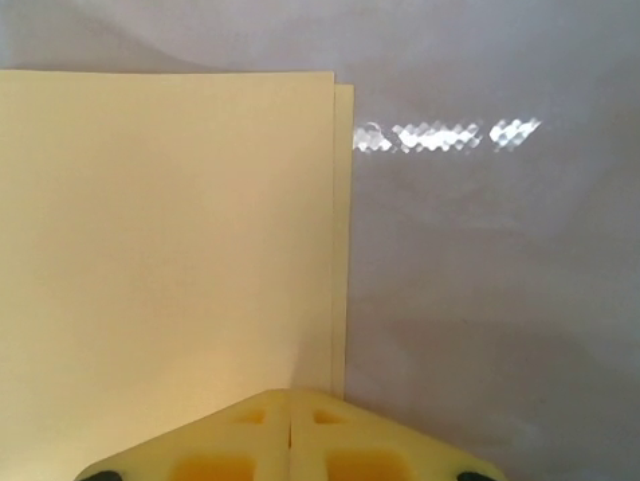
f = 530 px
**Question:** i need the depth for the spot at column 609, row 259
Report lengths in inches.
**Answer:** 2.7 inches

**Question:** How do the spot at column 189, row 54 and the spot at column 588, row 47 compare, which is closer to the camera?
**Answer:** The spot at column 588, row 47

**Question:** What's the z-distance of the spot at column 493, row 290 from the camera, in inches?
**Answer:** 3.0 inches

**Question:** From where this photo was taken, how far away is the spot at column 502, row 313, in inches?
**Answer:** 3.0 inches

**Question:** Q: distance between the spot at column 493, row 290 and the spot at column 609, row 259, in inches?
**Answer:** 0.6 inches

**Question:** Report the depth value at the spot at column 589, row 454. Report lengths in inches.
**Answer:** 3.0 inches

